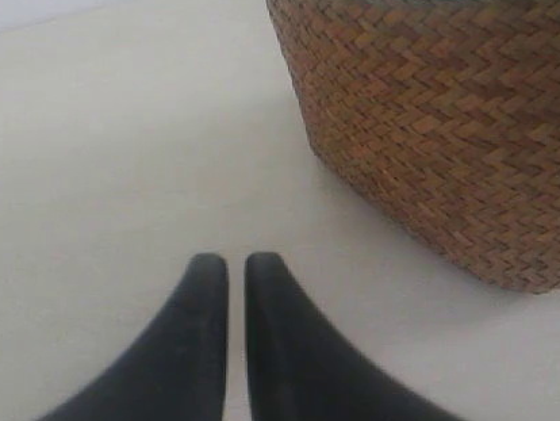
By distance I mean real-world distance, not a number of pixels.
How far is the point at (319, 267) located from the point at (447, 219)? 7.3 cm
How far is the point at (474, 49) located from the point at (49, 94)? 39.6 cm
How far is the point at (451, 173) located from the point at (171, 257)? 16.6 cm
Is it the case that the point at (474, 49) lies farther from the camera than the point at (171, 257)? no
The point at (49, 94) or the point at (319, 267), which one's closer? the point at (319, 267)
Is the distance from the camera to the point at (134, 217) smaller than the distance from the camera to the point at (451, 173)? no
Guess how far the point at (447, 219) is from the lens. 31.2 cm
